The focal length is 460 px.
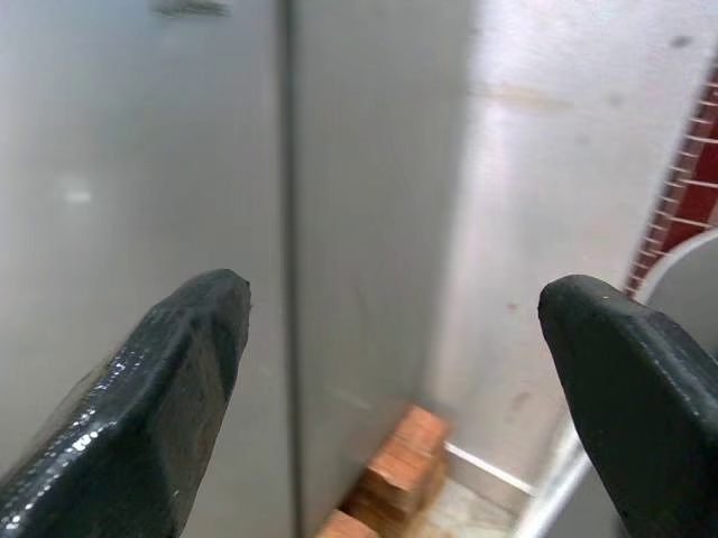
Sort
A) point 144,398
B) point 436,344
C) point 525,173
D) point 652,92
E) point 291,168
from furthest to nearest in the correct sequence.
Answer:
point 436,344 > point 525,173 > point 652,92 > point 291,168 > point 144,398

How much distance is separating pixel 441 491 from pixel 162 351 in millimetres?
1063

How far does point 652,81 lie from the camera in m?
0.576

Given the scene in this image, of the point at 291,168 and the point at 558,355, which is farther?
the point at 291,168

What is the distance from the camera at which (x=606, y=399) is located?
0.078 m

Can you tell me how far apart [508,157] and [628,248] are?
8.71 inches

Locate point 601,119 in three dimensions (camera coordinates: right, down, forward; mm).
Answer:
(336, -202, 625)

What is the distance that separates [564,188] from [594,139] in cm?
8.0

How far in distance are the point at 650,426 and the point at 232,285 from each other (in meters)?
0.075

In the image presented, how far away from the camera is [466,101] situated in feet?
2.376

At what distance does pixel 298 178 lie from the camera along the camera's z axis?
426 mm

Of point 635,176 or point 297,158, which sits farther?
point 635,176

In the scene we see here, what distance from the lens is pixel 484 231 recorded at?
792mm

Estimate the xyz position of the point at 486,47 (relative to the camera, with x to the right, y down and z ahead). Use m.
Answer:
(0.192, -0.327, 0.681)

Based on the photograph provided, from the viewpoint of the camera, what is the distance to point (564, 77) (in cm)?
63.4

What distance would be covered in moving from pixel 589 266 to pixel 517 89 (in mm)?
291

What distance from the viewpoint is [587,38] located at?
603mm

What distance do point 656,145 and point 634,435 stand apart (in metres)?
0.657

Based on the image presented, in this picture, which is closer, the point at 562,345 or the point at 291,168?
the point at 562,345

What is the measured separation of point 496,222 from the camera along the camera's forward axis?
0.771 meters

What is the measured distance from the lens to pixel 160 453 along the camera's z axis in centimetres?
6.3

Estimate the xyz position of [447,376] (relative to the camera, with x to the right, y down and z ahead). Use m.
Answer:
(0.183, 0.230, 0.942)

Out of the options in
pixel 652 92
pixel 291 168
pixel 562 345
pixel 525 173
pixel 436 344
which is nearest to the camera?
pixel 562 345
